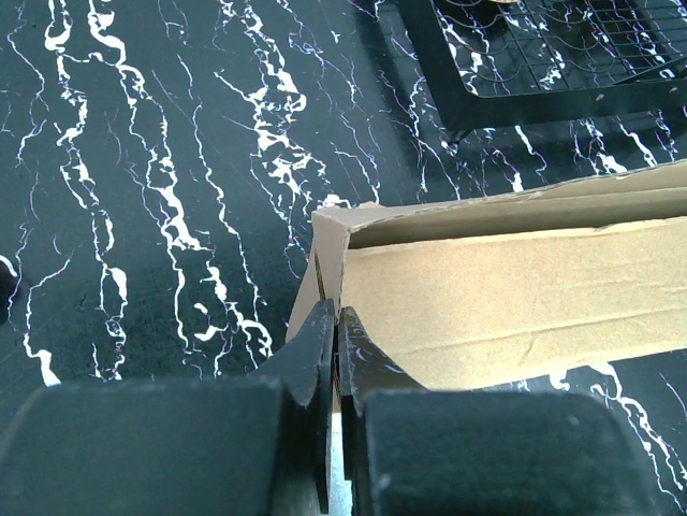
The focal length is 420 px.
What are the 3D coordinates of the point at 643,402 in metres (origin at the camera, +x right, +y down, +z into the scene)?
(0.262, 0.123, 0.363)

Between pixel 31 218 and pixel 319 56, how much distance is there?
29.8cm

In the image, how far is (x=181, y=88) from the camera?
15.06 inches

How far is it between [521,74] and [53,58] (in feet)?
1.546

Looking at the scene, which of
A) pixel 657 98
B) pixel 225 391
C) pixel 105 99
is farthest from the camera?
pixel 657 98

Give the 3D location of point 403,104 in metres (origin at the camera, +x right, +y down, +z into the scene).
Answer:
(0.059, -0.159, 0.424)

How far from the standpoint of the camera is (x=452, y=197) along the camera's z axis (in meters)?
0.397

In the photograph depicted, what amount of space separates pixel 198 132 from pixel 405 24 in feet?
0.799

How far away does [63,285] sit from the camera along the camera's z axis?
30.8 centimetres

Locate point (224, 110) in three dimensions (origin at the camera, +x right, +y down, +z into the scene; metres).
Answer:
(-0.111, -0.140, 0.383)

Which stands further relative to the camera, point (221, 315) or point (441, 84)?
point (441, 84)

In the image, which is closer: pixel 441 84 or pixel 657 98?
pixel 441 84

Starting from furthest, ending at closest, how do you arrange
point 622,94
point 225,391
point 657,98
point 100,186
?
point 657,98
point 622,94
point 100,186
point 225,391

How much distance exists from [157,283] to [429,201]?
246 millimetres

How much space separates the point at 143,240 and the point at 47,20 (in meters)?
0.238

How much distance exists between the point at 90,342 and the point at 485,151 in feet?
1.274

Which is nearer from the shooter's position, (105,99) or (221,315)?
(221,315)

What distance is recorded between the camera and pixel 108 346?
0.300m

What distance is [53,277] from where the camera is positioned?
0.308 metres

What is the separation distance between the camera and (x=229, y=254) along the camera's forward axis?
0.339 m

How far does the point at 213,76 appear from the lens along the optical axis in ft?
1.289

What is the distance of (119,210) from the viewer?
1.096ft

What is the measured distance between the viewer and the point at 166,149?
0.360 m
